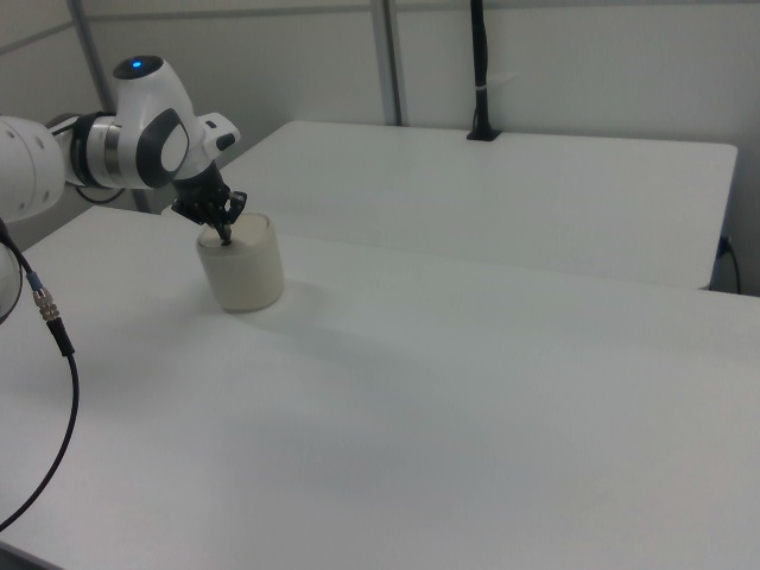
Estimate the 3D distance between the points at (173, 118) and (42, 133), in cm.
24.9
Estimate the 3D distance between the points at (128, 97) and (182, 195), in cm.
21.2
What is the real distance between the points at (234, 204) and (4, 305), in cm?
58.0
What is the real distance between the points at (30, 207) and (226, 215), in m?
0.48
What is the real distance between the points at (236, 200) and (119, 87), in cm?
27.5
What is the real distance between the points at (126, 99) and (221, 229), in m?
0.33
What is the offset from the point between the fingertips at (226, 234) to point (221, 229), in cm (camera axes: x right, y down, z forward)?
-0.2, -0.6, -2.7
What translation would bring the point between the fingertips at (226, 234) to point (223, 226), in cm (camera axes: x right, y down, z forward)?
0.2, -1.2, -2.9
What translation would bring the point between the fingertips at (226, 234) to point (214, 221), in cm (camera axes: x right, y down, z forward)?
-1.1, -1.9, -4.3
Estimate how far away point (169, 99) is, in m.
0.99
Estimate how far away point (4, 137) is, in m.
0.71
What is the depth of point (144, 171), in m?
0.95
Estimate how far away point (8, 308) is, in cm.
64.1
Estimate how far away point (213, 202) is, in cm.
116.7
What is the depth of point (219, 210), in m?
1.19
